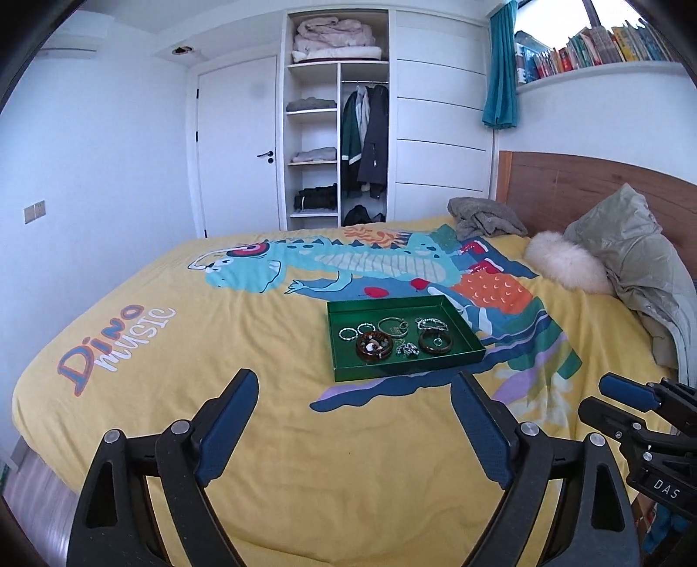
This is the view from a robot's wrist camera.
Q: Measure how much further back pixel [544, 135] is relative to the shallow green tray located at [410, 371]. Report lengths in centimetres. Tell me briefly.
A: I'd say 45.7 centimeters.
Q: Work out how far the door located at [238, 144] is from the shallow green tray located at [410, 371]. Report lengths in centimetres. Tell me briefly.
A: About 244.7 centimeters, straight-line.
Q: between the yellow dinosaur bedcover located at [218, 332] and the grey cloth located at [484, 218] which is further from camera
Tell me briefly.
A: The more distant is the grey cloth.
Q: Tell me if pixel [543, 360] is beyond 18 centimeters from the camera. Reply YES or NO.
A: YES
